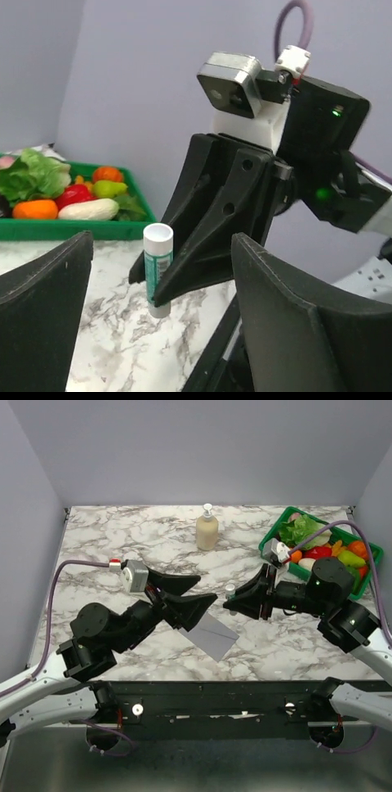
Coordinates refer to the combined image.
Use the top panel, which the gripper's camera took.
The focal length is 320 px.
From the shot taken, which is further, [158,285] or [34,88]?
[34,88]

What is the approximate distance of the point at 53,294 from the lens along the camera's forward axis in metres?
0.10

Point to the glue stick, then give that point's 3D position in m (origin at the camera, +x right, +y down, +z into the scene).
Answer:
(157, 265), at (-0.025, 0.046, 0.210)

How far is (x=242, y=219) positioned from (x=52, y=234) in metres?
0.53

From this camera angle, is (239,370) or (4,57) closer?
(239,370)

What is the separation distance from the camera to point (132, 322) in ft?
1.92

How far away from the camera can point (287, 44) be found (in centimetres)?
66.8

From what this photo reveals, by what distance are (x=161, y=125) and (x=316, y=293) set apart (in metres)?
0.80

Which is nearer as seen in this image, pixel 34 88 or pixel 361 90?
pixel 361 90

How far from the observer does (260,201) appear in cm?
23.4

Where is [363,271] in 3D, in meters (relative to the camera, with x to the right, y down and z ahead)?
(0.256, 0.116, 0.504)

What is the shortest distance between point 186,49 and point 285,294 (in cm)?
76.9

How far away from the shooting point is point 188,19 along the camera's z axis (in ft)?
2.40

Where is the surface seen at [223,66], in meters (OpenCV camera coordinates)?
(0.019, -0.088, 0.222)

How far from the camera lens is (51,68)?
836mm

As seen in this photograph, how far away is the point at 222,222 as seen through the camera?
0.22m

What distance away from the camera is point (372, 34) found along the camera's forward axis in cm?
60.6

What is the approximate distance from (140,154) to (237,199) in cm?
70.7
